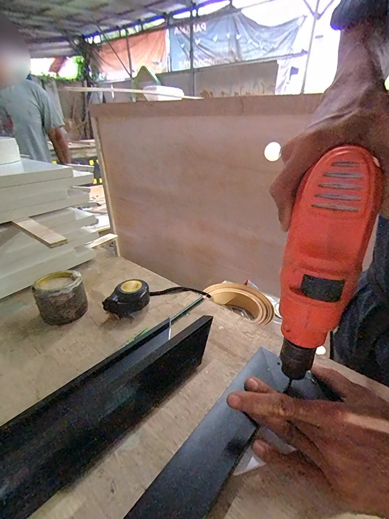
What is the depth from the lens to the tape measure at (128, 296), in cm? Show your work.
Edges: (102, 301), (149, 301)
Physical span across the view ≈ 7.9 cm
Span in the image = 149 - 102 = 47 px
Focal length ≈ 250 px
Depth = focal length * physical span / span in the image = 250 * 7.9 / 47 = 42.0 cm
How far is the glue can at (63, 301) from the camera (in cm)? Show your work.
Edges: (53, 272), (67, 324)
Physical span across the view ≈ 8.8 cm
Span in the image = sqrt((67 - 53)^2 + (324 - 272)^2) = 54 px
Depth = focal length * physical span / span in the image = 250 * 8.8 / 54 = 40.7 cm
